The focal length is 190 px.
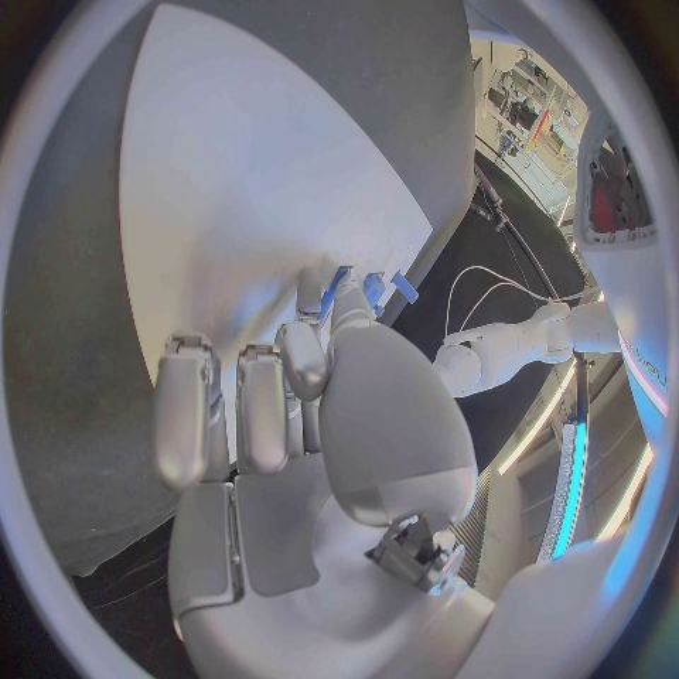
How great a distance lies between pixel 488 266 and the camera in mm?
550

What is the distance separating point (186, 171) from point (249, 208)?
0.096 feet

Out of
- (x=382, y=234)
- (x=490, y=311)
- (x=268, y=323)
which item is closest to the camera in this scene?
(x=268, y=323)

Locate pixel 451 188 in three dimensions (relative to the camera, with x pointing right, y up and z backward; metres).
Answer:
(0.198, 0.201, -0.245)

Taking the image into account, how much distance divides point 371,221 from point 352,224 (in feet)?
0.079

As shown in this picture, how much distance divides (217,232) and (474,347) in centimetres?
44.3

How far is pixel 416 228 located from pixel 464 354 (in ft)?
0.763

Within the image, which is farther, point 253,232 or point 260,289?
point 260,289

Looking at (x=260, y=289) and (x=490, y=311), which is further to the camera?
(x=490, y=311)

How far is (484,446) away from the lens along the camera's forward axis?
0.885m

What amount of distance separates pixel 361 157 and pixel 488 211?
0.758 metres

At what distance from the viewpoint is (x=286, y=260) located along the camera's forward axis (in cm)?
10.2

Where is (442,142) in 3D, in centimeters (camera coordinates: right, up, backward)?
(11.1, 16.1, -13.7)

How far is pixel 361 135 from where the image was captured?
3.14 inches

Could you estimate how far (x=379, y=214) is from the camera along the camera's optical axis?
0.470 feet

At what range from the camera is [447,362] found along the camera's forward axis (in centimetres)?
34.4

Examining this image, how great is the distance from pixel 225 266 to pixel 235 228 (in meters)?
0.015

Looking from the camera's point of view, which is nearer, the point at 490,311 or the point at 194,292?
the point at 194,292

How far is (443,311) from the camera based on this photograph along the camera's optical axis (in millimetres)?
688

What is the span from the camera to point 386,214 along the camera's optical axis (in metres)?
0.151

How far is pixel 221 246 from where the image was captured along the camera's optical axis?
6.8 centimetres

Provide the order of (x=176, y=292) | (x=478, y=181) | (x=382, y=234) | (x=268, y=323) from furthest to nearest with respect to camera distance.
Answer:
(x=478, y=181)
(x=382, y=234)
(x=268, y=323)
(x=176, y=292)

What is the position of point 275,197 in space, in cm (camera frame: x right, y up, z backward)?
(-2.5, 4.9, -7.2)
